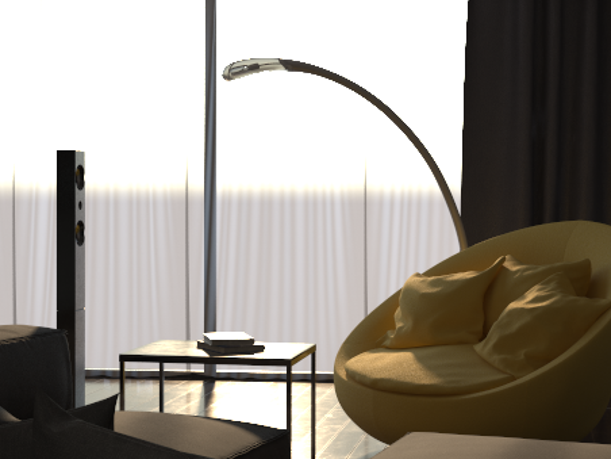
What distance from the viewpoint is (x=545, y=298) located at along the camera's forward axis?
15.7 feet

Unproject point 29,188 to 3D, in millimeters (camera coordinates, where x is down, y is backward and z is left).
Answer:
(-254, -7426, 1730)

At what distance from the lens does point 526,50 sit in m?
6.67

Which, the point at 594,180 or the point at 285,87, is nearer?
the point at 594,180

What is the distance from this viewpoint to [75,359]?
4.30 meters

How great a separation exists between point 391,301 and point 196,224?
1926 millimetres

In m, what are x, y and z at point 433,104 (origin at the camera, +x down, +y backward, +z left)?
(-0.74, -7.10, -0.76)

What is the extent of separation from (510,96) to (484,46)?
12.7 inches

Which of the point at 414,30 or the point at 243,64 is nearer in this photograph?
the point at 243,64

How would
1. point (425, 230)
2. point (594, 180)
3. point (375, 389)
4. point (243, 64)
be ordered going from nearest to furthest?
1. point (375, 389)
2. point (243, 64)
3. point (594, 180)
4. point (425, 230)

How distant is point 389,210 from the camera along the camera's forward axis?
7129 millimetres

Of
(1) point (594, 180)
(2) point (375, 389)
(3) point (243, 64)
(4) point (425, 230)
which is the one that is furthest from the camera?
(4) point (425, 230)

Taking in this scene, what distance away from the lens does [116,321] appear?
24.0 feet

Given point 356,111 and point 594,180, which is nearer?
point 594,180

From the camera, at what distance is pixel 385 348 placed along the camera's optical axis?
548cm

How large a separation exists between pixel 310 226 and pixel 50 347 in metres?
3.52

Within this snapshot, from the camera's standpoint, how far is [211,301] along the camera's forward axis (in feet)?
23.9

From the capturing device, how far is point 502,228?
266 inches

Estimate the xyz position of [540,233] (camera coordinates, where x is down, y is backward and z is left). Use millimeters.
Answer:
(18, -5553, -1093)

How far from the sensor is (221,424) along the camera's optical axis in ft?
11.6

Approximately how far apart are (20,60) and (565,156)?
3368mm

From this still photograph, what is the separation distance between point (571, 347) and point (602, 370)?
0.47 ft

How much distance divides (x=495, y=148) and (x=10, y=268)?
10.1 feet
